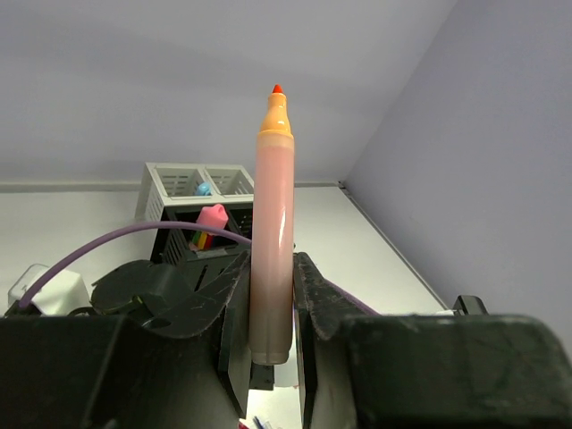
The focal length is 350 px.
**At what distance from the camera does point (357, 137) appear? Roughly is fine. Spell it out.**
One hundred one centimetres.

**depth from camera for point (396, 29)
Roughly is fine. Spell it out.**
Eighty centimetres.

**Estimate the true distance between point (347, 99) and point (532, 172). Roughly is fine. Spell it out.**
Forty-four centimetres.

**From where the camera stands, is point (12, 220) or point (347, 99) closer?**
Point (12, 220).

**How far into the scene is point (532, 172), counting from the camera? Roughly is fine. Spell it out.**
Seventy-three centimetres.

